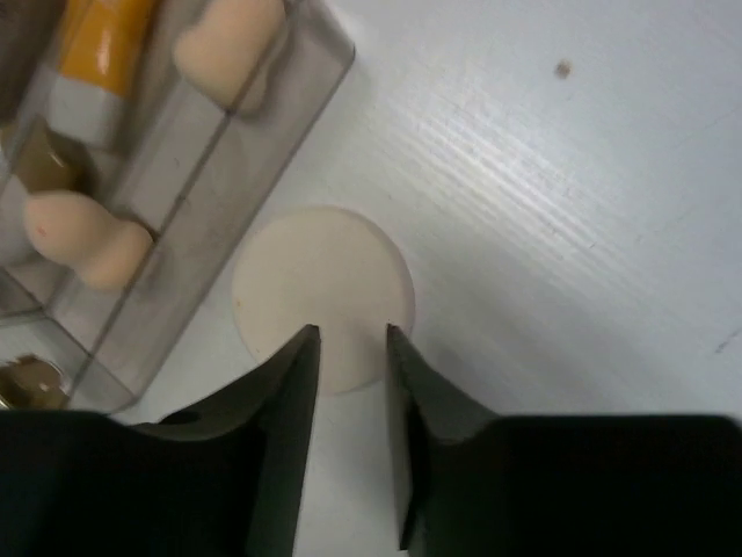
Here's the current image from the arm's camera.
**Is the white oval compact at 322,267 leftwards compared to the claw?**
yes

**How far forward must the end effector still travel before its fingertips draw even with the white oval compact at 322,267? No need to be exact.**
about 0.06 m

